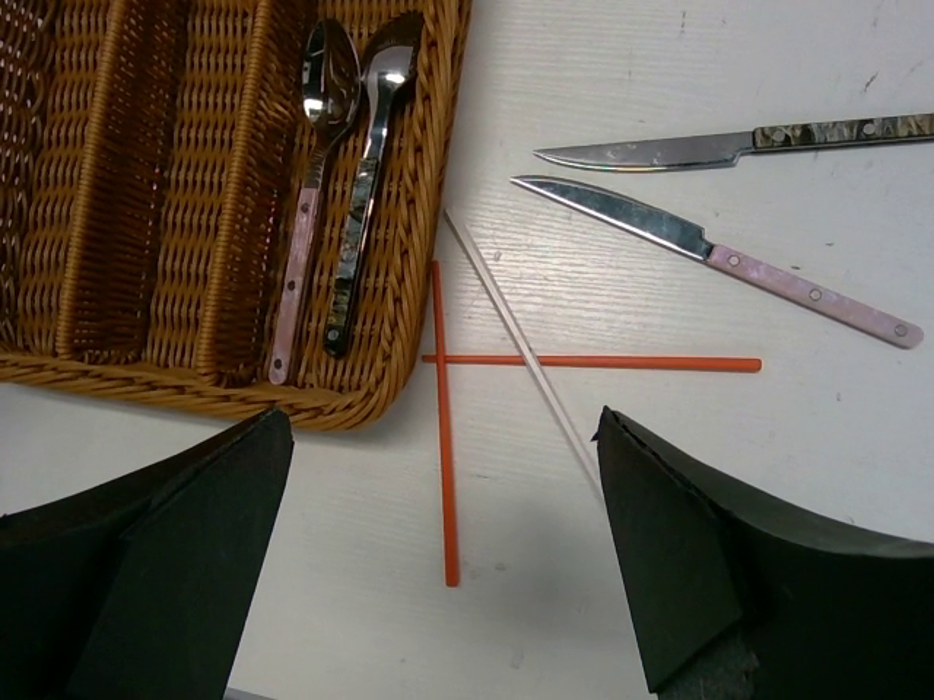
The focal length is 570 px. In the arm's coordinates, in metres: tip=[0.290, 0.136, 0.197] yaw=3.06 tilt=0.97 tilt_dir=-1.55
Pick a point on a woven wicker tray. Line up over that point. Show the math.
Woven wicker tray: pixel (153, 161)
Spot straight below the gripper: (506, 412)
Gap right in the image ≈ -0.215 m
Gap up in the image ≈ 0.151 m
Image right, in the arm's axes = (cos(yaw), sin(yaw)) = (cos(3.06), sin(3.06)) = (-0.997, 0.082)
Image up, in the arm's axes = (-sin(yaw), cos(yaw)) = (-0.082, -0.997)
Move = gap right × image right + gap up × image up = -0.215 × (-0.997, 0.082) + 0.151 × (-0.082, -0.997) = (0.202, -0.168) m
Goal = tip + move = (0.290, 0.136) + (0.202, -0.168) = (0.492, -0.032) m
Distance to move = √(0.202² + (-0.168)²) = 0.263 m
Lined up to begin with (within 0.02 m)? 0.263 ≥ 0.02, so no
